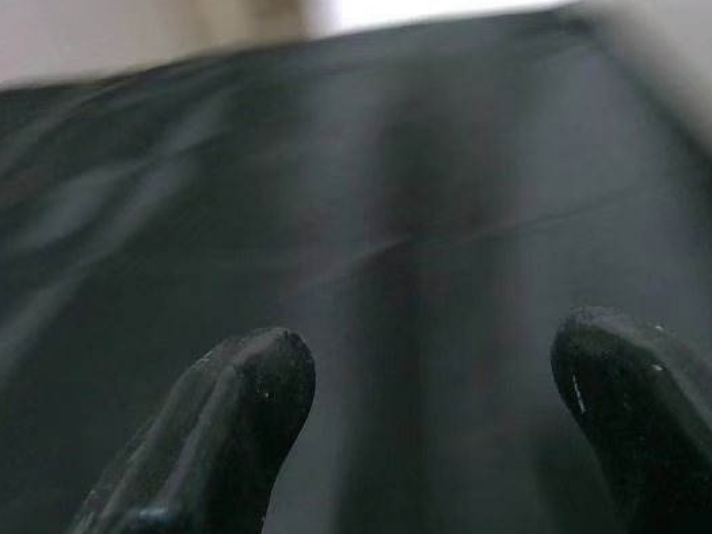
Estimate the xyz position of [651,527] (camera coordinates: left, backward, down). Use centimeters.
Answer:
(-3.9, -6.9, 3.4)

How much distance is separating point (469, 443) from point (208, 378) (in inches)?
2.98

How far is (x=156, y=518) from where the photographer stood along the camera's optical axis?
2.35 inches

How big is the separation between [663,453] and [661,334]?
0.02m

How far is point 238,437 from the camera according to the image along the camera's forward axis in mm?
74

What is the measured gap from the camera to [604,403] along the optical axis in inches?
3.20

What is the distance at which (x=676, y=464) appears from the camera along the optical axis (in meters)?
0.06

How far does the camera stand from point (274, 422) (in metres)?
0.09

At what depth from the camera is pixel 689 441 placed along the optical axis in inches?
2.44

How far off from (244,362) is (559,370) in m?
0.06

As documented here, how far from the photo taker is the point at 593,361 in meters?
0.09

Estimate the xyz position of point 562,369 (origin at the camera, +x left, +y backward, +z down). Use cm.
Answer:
(-3.6, -9.4, 1.8)

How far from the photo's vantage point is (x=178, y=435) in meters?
0.07

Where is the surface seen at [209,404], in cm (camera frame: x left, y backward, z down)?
(1.9, -7.2, 1.8)

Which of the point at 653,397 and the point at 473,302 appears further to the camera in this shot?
the point at 473,302

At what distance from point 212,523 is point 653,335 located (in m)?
0.06

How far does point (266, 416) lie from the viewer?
3.30 inches

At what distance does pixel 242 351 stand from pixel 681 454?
0.06m

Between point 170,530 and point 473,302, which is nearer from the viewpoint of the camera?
point 170,530
